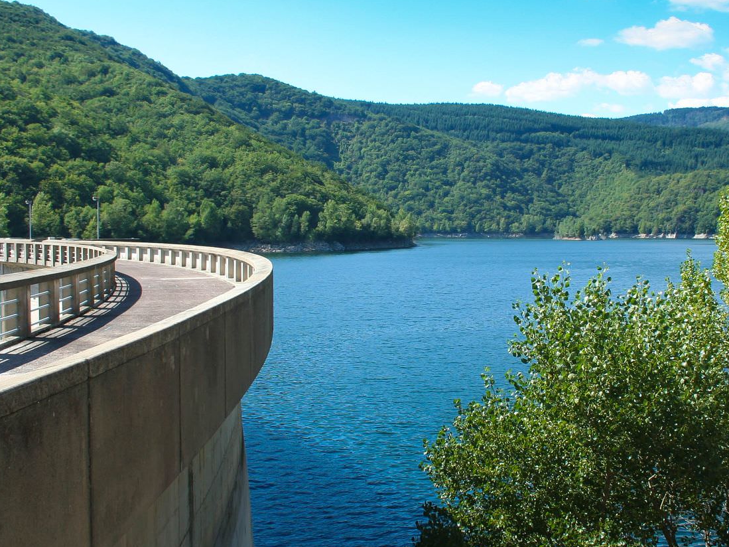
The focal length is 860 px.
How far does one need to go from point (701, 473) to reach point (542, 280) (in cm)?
489

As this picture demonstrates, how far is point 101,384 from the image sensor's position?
681cm

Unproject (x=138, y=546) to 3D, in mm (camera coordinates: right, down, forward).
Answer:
(-2105, 2550, 8281)

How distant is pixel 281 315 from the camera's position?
62.5 meters

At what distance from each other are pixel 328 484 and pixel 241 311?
1503 centimetres

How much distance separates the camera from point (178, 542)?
32.4 feet

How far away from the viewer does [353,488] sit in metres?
26.2

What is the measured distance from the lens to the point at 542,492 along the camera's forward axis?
1513 cm

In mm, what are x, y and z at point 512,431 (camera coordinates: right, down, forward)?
(2769, 2944, 15926)

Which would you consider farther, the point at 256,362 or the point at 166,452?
the point at 256,362

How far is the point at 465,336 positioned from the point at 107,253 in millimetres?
32067

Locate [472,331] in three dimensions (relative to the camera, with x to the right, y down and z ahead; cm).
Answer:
(682, 366, 5369)

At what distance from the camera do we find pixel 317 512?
24.5 m

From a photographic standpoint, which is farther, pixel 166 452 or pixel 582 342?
pixel 582 342

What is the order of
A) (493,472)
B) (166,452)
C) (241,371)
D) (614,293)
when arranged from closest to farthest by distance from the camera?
(166,452)
(241,371)
(493,472)
(614,293)

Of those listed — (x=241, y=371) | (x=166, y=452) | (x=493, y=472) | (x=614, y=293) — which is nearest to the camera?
(x=166, y=452)

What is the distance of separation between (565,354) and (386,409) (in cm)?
1903

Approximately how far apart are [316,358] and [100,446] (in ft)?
127

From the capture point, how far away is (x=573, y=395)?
1485 cm

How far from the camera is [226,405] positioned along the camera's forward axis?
11582 millimetres

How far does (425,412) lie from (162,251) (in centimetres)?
1328

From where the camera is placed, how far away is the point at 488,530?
15739 mm

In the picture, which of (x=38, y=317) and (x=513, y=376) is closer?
(x=38, y=317)
